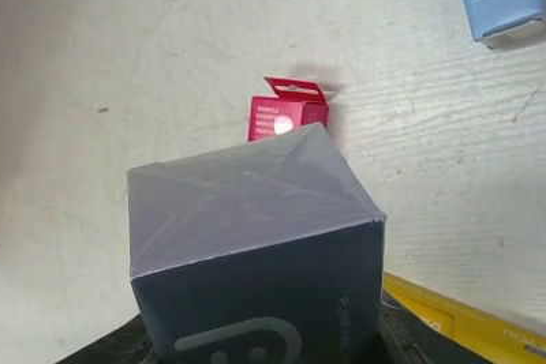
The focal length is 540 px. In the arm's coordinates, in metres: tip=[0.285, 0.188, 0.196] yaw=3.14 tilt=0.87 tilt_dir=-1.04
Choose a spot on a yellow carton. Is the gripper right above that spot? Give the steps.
Yellow carton: pixel (535, 357)
Where the gripper would land: (447, 209)
Offset right in the image ~ 0.056 m
Offset up in the image ~ -0.070 m
Image right, in the arm's axes = (cos(yaw), sin(yaw)) = (cos(3.14), sin(3.14)) = (-1.000, 0.002)
Image up, in the arm's axes = (-sin(yaw), cos(yaw)) = (-0.002, -1.000)
Move = offset right * image right + offset up * image up = 0.056 * (-1.000, 0.002) + (-0.070) * (-0.002, -1.000) = (-0.056, 0.070) m
Target = tip + move = (0.285, 0.188) + (-0.056, 0.070) = (0.229, 0.258) m
Length of the move = sqrt((-0.056)**2 + 0.070**2) = 0.090 m
Lined up (within 0.02 m)? 0.090 >= 0.02, so no
